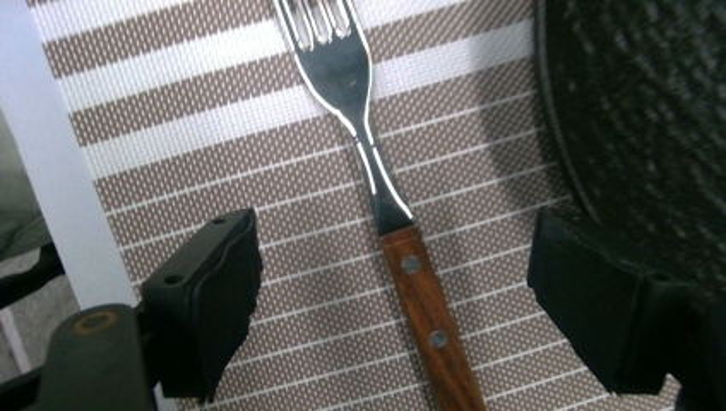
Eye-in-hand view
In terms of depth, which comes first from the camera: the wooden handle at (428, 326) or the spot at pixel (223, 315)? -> The spot at pixel (223, 315)
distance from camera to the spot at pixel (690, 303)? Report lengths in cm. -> 6.0 cm
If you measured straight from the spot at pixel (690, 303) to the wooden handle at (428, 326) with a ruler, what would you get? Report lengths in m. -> 0.077 m
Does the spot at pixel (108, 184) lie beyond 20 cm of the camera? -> No
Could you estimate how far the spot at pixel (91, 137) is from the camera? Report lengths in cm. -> 12.3 cm
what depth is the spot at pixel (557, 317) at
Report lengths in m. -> 0.085 m
